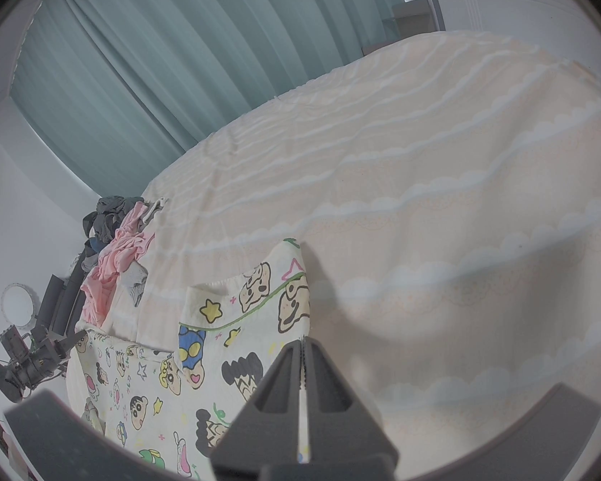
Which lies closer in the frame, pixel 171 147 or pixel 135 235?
pixel 135 235

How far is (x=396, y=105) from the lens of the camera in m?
0.235

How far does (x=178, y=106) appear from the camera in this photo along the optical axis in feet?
3.191

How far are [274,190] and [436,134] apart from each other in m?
0.215

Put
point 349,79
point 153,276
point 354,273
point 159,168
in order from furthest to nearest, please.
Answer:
point 159,168, point 349,79, point 153,276, point 354,273

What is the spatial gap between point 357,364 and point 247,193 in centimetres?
26.9

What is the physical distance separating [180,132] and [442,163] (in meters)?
1.605

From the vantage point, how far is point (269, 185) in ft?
0.881

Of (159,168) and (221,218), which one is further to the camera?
(159,168)

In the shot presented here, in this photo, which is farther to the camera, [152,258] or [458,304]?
[152,258]

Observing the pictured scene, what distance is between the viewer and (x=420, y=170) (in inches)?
6.04

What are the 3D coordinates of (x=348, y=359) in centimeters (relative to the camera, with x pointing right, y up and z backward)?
(3.1, -7.6, -10.4)

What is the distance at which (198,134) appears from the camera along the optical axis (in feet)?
3.840

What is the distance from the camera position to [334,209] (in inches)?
7.09

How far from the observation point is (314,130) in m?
0.314

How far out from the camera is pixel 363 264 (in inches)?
5.39

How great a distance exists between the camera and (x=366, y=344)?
0.105m

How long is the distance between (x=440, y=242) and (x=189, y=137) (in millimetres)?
1631

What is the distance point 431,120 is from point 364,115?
119 millimetres

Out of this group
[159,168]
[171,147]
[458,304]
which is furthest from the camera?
[159,168]

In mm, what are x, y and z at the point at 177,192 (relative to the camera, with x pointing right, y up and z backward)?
(-399, 157, -525)

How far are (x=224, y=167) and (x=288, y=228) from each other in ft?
1.059

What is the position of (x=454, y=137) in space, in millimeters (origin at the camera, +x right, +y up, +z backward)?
(161, 108, -145)
